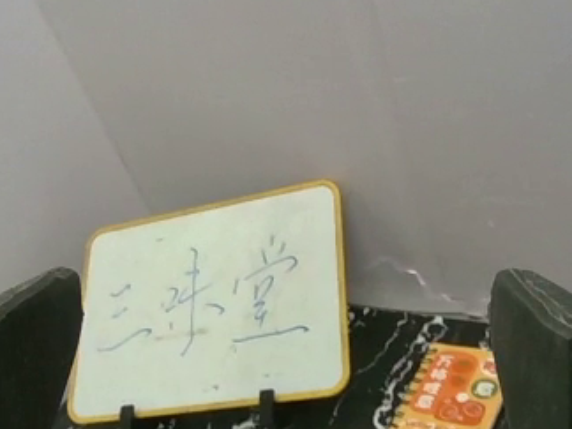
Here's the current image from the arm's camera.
From where the camera is, is the point at (417, 195) the more distant one compared to the point at (143, 99)?
=> nope
camera to the point at (242, 357) distance pls
[millimeters] No need to be exact.
=> 648 millimeters, roughly.
Checking: how far is the point at (90, 246) from the point at (567, 230)? [millimeters] No need to be exact.
=> Close to 500 millimeters.
How far into the scene is the point at (193, 210), counting from the camera? [millimeters] No need to be exact.
=> 744 millimeters from the camera.
